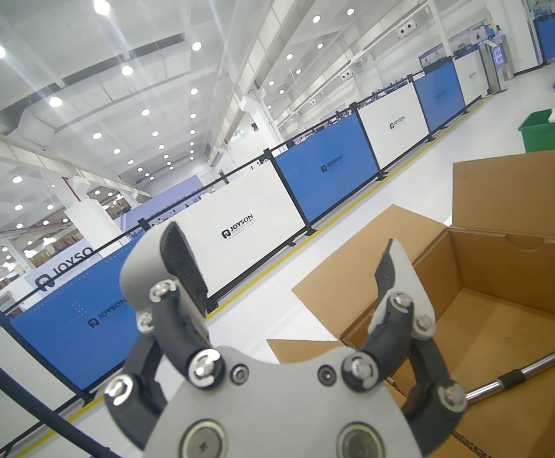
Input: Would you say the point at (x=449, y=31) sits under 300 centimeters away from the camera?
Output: no
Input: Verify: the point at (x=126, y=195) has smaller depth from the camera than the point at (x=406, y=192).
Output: no
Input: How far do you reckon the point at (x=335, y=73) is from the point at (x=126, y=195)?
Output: 1277 centimeters
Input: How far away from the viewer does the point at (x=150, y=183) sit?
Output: 1119 centimeters
